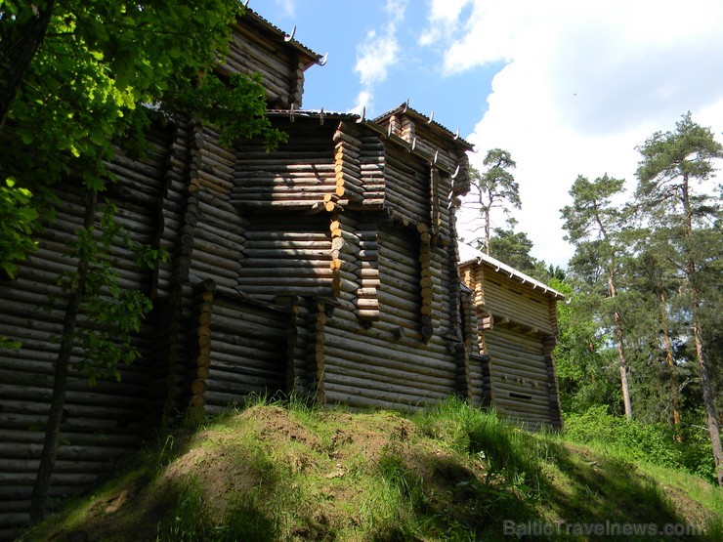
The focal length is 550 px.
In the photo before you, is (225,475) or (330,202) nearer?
(225,475)

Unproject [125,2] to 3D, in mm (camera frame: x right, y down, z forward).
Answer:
(-2539, -2892, 5918)

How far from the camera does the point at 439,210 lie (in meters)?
16.7

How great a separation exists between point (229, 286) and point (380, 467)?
6458 mm

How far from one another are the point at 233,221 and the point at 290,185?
177cm

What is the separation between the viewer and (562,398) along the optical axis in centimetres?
3719

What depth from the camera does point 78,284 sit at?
321 inches

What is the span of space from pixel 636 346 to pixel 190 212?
2595 cm

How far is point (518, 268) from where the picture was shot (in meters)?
44.5

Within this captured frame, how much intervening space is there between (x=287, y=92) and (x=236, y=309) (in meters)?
8.84

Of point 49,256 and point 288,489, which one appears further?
point 49,256

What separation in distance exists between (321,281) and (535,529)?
24.9ft

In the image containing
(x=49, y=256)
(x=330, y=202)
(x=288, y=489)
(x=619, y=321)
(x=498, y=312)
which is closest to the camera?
(x=288, y=489)

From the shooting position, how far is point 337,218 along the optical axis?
46.1 feet

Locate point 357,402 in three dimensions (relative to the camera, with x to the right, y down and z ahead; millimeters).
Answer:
(-103, 3102, 12930)

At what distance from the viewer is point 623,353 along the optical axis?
31953 millimetres

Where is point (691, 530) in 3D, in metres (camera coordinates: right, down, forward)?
(6.20, 4.89, 10.34)

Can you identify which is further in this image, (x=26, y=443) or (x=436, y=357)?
(x=436, y=357)

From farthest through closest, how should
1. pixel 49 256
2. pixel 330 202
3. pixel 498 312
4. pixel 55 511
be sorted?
pixel 498 312
pixel 330 202
pixel 49 256
pixel 55 511

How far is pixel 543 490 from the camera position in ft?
30.4

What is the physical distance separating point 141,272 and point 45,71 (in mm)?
6173

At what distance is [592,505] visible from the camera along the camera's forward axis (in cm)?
973

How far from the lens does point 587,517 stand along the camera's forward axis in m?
9.21
